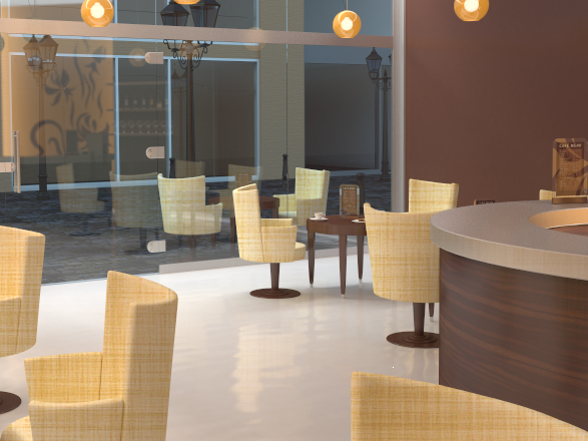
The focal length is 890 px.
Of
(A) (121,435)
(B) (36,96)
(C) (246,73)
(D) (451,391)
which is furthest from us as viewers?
(C) (246,73)

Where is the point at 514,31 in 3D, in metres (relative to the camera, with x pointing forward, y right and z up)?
(9.45, 2.31, 1.99)

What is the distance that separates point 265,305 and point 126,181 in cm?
222

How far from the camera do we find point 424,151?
35.4 ft

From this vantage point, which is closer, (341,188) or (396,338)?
(396,338)

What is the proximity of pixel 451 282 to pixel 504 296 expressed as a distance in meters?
0.50

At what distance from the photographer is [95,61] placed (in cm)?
883

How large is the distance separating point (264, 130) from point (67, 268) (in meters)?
2.72

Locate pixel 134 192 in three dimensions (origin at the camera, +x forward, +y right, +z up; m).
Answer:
(9.21, -1.67, 0.29)

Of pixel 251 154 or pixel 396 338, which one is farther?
pixel 251 154

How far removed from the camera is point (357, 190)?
856cm

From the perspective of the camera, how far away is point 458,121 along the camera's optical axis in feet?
33.7

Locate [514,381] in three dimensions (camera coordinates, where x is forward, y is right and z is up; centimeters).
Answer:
(408, 97, -71)

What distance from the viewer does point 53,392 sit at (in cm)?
367

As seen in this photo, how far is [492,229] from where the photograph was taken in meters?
4.52

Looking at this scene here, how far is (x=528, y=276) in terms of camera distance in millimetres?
3961

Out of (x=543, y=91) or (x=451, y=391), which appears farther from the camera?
(x=543, y=91)

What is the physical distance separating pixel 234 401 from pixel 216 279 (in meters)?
3.97

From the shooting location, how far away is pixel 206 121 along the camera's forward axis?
31.5ft

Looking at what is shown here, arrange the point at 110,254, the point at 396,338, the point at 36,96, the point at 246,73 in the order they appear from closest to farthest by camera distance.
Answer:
1. the point at 396,338
2. the point at 36,96
3. the point at 110,254
4. the point at 246,73

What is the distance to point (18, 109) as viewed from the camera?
8.44m

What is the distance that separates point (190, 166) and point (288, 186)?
4.24 ft

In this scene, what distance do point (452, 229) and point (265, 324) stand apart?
3005 millimetres
